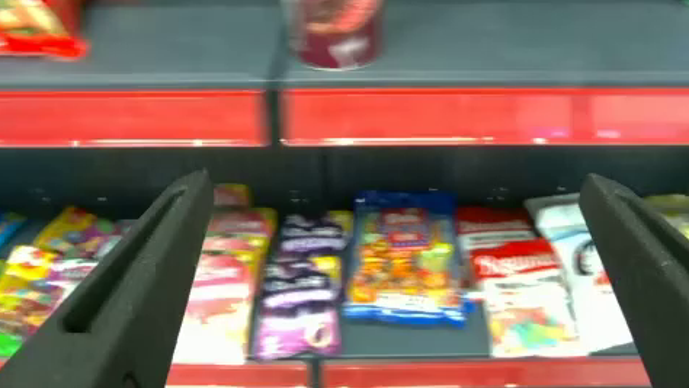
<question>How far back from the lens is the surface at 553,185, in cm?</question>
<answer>approximately 79.1 centimeters</answer>
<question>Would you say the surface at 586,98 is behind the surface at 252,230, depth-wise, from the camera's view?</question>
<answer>no</answer>
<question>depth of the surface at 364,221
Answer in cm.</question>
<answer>approximately 74.1 centimeters</answer>
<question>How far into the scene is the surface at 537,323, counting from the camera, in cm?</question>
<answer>approximately 63.0 centimeters</answer>
